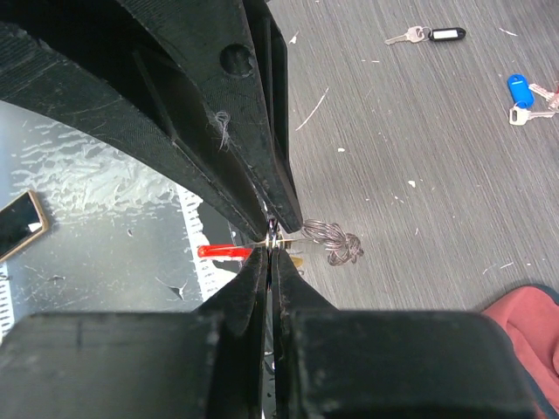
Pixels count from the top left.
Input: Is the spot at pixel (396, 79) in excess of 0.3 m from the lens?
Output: Yes.
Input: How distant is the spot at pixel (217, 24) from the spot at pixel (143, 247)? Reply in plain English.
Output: It's about 0.502 m.
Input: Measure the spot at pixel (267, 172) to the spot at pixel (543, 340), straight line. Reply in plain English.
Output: 0.451 m
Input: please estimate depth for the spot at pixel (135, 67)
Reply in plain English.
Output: 0.090 m or so.
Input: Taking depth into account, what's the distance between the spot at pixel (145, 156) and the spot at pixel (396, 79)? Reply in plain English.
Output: I'd say 0.465 m.
